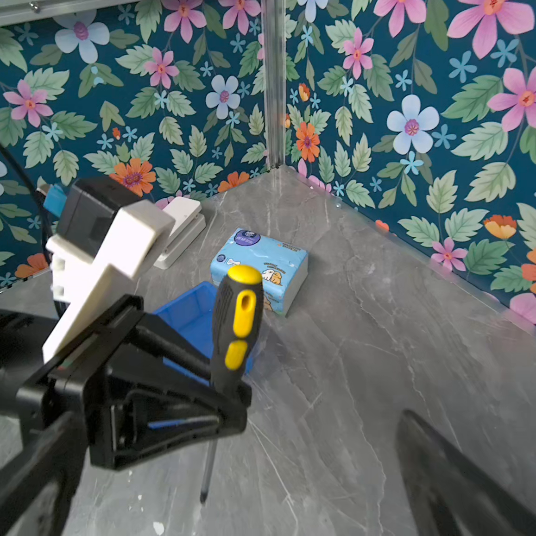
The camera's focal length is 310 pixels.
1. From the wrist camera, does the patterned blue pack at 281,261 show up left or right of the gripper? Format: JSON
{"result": "right"}
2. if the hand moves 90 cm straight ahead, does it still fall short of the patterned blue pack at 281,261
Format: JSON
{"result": false}
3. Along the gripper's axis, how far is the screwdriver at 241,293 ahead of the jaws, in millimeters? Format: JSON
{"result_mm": 65}
